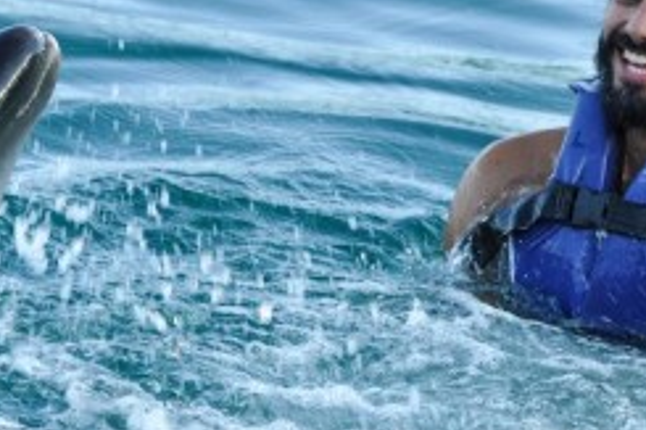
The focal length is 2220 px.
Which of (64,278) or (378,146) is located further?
(378,146)

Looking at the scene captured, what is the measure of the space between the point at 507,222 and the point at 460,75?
118 inches

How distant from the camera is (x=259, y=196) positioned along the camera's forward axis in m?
8.48

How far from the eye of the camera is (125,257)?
25.1 ft

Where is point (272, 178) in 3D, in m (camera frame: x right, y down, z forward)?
(-0.20, -0.15, 8.75)

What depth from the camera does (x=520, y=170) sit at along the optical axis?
8204 millimetres

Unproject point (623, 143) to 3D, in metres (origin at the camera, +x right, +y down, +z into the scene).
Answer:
(1.07, -0.25, 7.95)

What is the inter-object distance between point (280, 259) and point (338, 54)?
3165 millimetres

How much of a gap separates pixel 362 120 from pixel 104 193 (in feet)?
6.13

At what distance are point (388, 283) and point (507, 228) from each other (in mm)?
483

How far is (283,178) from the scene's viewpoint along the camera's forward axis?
8772mm

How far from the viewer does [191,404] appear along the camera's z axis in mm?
6304

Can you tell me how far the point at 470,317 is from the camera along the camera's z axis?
739 centimetres

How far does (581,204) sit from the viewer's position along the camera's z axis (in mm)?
7805

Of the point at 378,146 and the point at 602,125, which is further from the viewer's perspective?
the point at 378,146

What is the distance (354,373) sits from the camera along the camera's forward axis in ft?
22.3

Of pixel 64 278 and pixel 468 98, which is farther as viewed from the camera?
pixel 468 98

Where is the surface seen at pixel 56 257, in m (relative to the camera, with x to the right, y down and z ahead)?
(-0.91, 0.14, 7.59)

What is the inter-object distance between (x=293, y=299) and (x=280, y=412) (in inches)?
43.4

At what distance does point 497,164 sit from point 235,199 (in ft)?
3.28

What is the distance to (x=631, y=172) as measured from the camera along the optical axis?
7.91 metres
